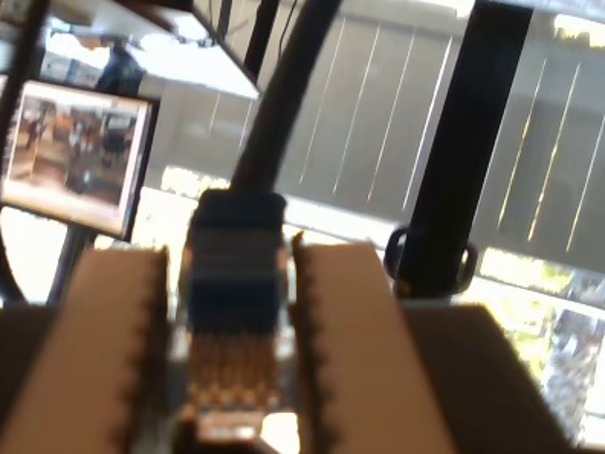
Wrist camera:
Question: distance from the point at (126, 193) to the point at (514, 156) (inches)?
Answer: 59.0

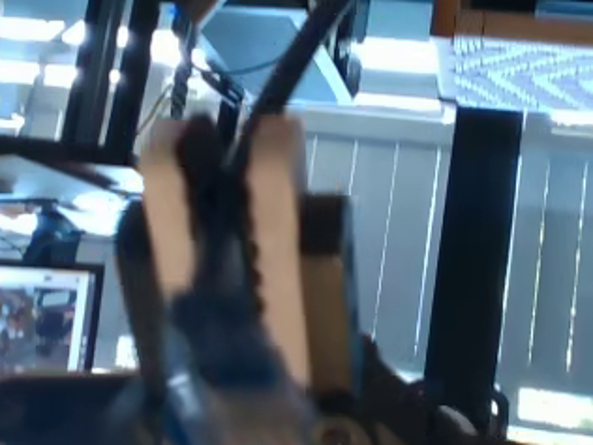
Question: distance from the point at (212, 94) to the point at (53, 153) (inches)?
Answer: 14.3

